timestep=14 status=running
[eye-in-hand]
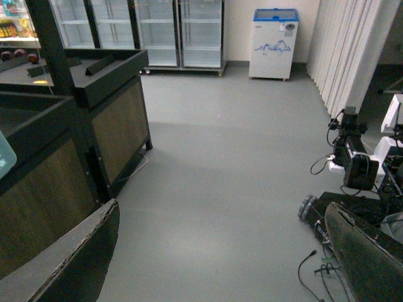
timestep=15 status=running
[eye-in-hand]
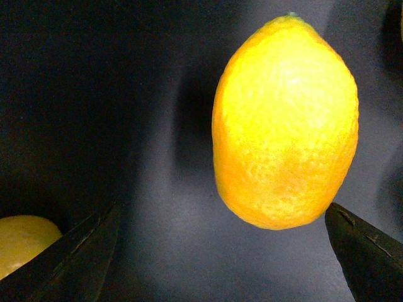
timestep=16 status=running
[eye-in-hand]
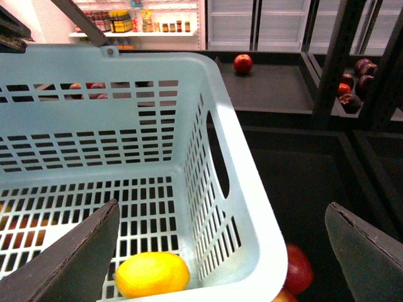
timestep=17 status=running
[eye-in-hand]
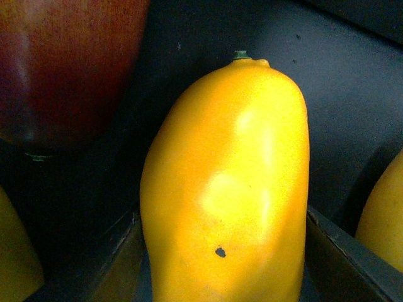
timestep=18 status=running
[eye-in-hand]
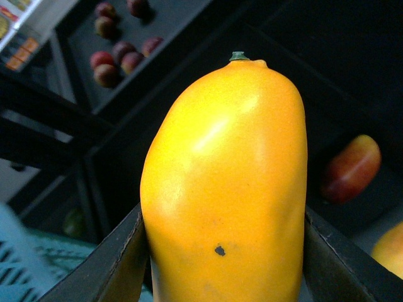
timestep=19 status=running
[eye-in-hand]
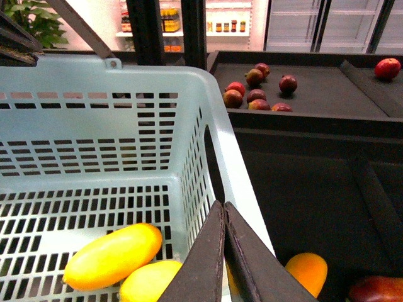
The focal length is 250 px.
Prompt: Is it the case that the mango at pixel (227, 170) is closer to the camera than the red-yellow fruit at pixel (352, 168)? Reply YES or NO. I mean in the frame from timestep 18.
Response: YES

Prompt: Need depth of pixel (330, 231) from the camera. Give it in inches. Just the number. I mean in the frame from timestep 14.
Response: 3.8

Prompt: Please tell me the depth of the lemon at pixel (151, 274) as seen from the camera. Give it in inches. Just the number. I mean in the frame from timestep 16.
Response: 10.1

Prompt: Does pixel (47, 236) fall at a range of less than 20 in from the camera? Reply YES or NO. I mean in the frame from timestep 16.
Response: YES

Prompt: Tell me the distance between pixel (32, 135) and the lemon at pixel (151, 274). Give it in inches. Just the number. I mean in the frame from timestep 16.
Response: 9.8

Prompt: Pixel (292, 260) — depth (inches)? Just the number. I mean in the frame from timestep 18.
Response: 3.0

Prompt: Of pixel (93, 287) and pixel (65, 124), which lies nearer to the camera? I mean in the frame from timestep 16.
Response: pixel (93, 287)

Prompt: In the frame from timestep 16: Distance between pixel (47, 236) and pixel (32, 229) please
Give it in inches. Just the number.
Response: 1.0

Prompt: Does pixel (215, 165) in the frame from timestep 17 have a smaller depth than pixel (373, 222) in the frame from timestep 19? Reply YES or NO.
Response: YES

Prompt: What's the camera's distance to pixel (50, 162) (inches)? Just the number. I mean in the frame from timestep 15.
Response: 6.8

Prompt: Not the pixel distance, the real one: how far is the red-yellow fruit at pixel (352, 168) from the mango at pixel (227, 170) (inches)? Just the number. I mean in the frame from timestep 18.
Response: 15.9

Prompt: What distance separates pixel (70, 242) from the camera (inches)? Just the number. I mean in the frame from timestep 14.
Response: 2.9

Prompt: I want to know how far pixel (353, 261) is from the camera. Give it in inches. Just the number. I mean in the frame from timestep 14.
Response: 3.3

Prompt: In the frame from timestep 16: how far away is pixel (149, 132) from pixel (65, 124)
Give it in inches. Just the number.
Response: 4.4

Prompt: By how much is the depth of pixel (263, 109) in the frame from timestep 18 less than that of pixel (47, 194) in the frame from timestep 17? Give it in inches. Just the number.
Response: 2.0

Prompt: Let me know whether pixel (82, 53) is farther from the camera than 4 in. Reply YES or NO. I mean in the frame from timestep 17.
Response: NO

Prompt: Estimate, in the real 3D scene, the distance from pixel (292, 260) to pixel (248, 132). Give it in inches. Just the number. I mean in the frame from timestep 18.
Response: 1.6

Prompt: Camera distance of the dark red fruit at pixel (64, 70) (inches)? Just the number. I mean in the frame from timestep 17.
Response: 2.9

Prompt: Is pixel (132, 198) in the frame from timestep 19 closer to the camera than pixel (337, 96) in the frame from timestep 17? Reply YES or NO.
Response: NO

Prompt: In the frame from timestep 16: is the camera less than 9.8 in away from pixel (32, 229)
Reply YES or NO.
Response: NO

